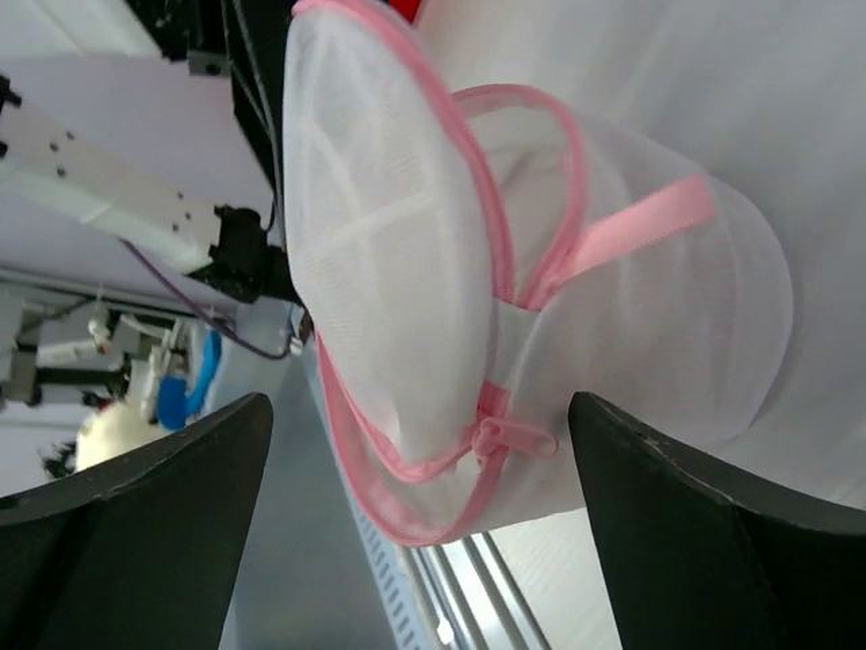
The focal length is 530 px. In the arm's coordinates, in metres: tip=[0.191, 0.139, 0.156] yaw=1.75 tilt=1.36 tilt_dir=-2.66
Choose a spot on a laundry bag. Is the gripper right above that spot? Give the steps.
Laundry bag: pixel (504, 253)
Spot straight below the gripper: (419, 401)
Offset right in the picture ≈ 0.034 m
Offset up in the picture ≈ 0.032 m
Picture right, in the arm's axes = (cos(yaw), sin(yaw)) = (cos(1.75), sin(1.75)) = (-0.178, 0.984)
Picture up, in the arm's axes = (-sin(yaw), cos(yaw)) = (-0.984, -0.178)
Move = offset right · picture right + offset up · picture up = 0.034 · (-0.178, 0.984) + 0.032 · (-0.984, -0.178) = (-0.038, 0.028) m
Goal = tip + move = (0.191, 0.139) + (-0.038, 0.028) = (0.153, 0.167) m
Length of the move = √((-0.038)² + 0.028²) = 0.047 m
Lined up (within 0.02 m)? 0.047 ≥ 0.02, so no
